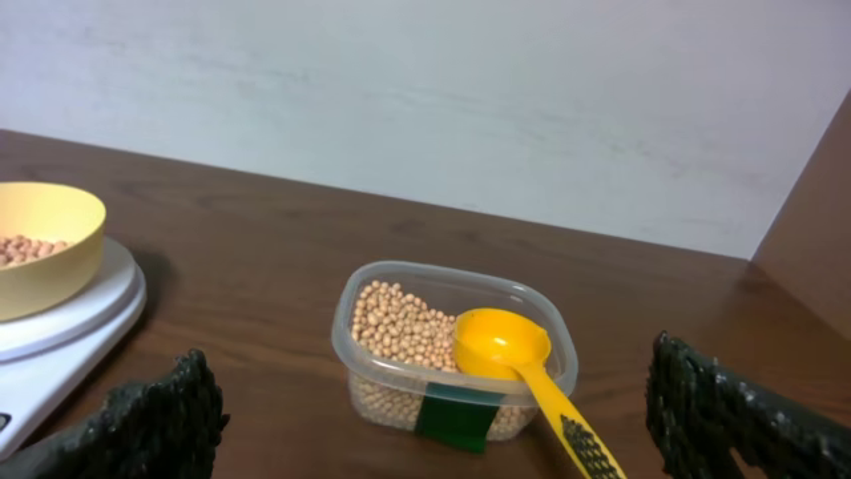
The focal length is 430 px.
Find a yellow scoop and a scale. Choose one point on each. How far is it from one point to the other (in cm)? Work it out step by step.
Yellow scoop: pixel (503, 346), depth ≈ 29.2 cm
Scale: pixel (57, 341), depth ≈ 26.8 cm
Offset across the image ≈ 28.3 cm
Depth offset = 29.2 − 26.8 = 2.4 cm
Straight-line distance = √(offset across the image² + depth offset²) = √(28.3² + 2.4²) = 28.4 cm
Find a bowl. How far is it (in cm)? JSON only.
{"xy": [51, 212], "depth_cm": 31.8}
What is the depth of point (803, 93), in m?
0.569
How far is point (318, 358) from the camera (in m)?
0.334
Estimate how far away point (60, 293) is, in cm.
27.4
